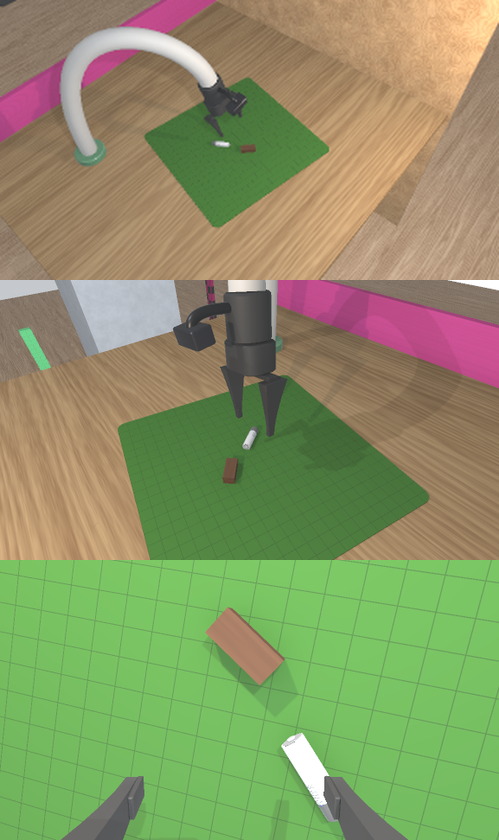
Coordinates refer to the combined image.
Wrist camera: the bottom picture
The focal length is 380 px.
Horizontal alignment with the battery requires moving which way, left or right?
right
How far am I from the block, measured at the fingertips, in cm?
8.1 cm
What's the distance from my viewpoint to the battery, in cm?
20.9 cm
